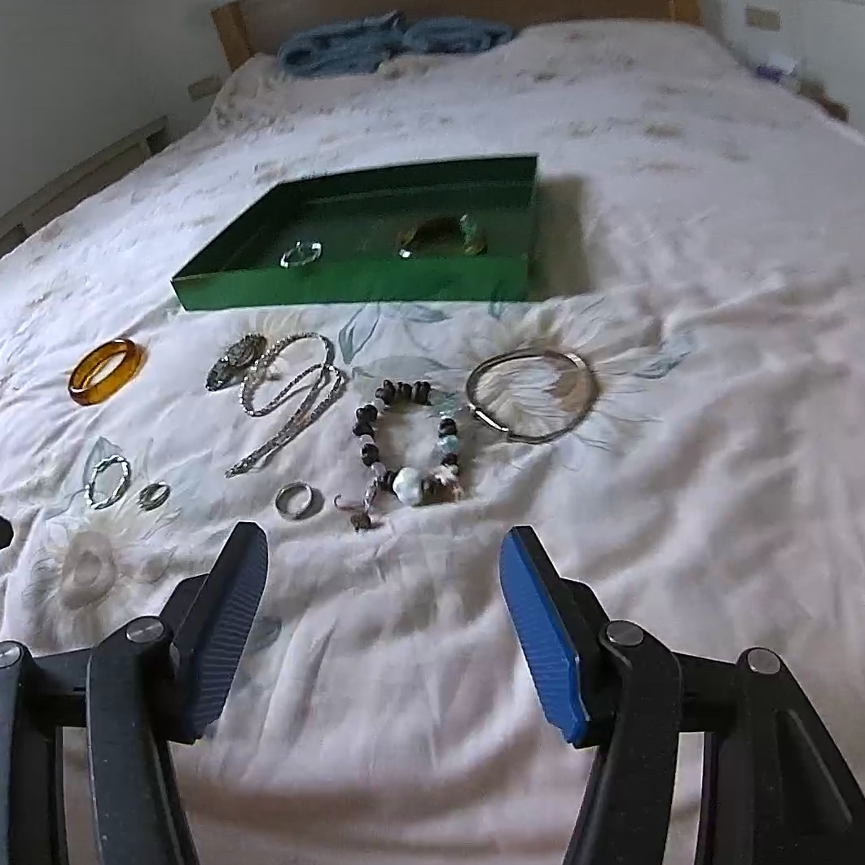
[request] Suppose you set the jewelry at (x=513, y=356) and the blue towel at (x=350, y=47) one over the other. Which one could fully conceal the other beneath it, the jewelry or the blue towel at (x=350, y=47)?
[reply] The blue towel
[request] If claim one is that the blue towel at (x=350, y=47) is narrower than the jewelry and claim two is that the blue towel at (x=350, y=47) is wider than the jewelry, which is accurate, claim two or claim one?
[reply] Claim two
